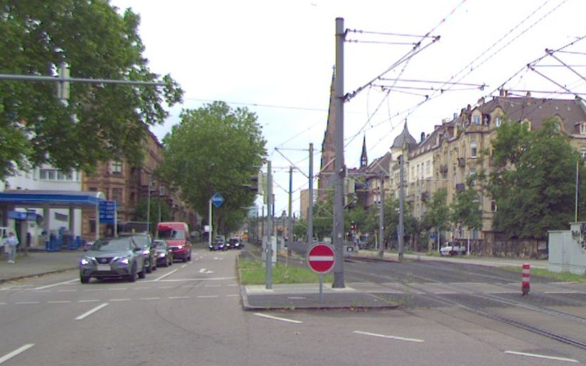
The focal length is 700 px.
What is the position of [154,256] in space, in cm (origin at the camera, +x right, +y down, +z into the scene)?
(-710, 380, 3768)

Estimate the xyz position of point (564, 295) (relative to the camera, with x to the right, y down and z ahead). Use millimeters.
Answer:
(6939, 2754, 16936)

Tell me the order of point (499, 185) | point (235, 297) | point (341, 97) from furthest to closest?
point (499, 185) → point (341, 97) → point (235, 297)

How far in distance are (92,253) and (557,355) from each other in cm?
1954

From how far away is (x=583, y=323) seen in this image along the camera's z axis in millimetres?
11153

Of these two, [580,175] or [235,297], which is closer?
[235,297]

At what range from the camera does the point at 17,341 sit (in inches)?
432

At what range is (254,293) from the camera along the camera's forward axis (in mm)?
17642

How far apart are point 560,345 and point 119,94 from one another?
38552 mm

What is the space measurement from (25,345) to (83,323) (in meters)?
2.37

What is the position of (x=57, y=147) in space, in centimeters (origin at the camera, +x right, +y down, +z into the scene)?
(-1366, -187, 4396)

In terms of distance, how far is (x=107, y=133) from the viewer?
4557 cm

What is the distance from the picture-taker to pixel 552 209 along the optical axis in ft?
191

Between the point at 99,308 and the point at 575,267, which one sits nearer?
the point at 99,308

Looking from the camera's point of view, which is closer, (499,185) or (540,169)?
(540,169)

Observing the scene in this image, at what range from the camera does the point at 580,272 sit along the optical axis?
2635 centimetres

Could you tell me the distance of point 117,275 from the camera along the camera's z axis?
24893 millimetres

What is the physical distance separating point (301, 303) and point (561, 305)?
554 centimetres

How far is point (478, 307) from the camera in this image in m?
14.1

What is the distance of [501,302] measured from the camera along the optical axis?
49.1ft

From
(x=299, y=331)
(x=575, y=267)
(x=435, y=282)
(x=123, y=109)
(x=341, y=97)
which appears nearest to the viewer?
(x=299, y=331)

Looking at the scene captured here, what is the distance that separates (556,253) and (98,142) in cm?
2863

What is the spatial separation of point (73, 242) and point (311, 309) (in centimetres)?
6765
